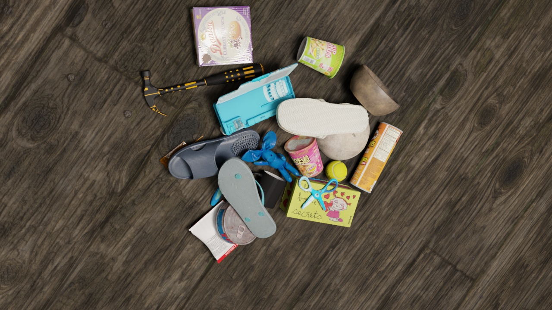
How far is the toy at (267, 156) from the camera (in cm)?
112.2
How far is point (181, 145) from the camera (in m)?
1.07
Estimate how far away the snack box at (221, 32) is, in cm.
102.3
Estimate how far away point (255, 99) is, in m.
1.01
